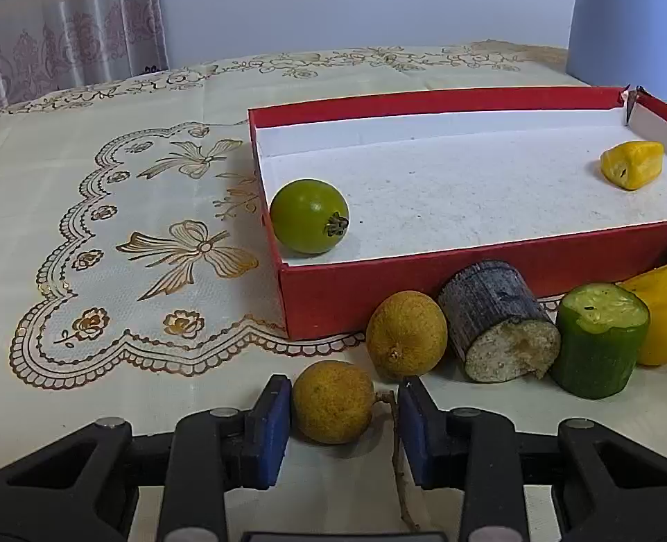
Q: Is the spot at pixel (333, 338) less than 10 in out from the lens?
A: Yes
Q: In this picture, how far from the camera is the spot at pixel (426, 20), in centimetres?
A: 110.4 cm
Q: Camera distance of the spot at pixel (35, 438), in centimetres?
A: 15.9 cm
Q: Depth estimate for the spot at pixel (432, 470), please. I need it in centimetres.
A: 9.7 cm
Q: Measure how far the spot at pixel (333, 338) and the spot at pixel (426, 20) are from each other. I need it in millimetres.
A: 1113 mm
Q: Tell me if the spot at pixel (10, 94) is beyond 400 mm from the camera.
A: Yes
